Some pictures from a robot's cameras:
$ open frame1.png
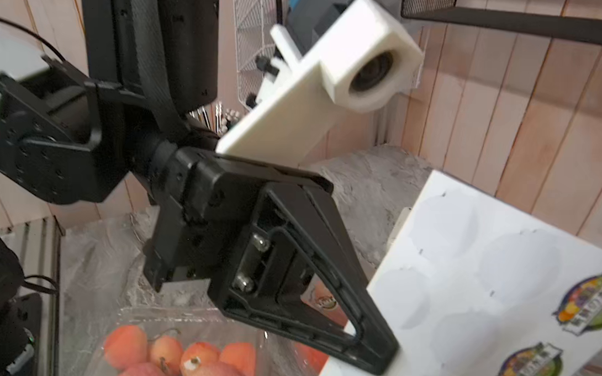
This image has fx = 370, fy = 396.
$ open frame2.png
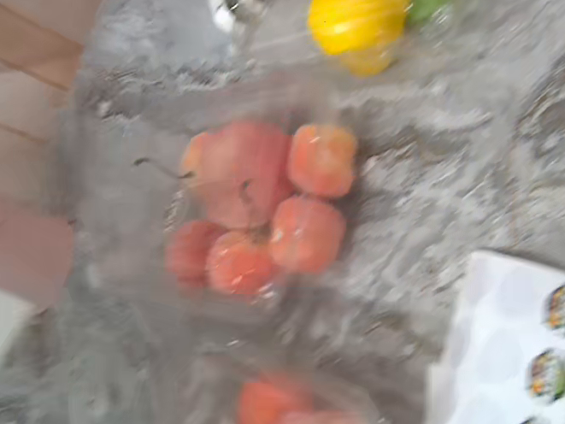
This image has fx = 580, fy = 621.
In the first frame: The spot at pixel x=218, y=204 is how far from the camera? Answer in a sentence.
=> The camera sees the spot at pixel x=218, y=204 at a depth of 0.149 metres.
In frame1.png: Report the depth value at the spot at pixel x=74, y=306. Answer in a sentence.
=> The spot at pixel x=74, y=306 is at a depth of 0.457 metres.
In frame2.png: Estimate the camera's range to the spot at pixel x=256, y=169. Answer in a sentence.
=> Looking through the camera, the spot at pixel x=256, y=169 is about 0.369 metres away.
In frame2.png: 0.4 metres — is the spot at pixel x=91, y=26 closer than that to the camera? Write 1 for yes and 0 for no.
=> 0
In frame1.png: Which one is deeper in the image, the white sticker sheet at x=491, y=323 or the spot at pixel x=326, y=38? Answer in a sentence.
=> Of the spot at pixel x=326, y=38 and the white sticker sheet at x=491, y=323, the more remote from the camera is the spot at pixel x=326, y=38.
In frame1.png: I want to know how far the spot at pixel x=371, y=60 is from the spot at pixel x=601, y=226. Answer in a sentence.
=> The real-world distance between the spot at pixel x=371, y=60 and the spot at pixel x=601, y=226 is approximately 0.598 metres.
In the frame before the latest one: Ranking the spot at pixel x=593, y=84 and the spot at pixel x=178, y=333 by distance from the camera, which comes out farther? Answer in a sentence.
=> Between the spot at pixel x=593, y=84 and the spot at pixel x=178, y=333, the more distant from the lens is the spot at pixel x=593, y=84.
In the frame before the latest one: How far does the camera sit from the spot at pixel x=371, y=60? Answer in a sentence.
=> Looking through the camera, the spot at pixel x=371, y=60 is about 0.146 metres away.
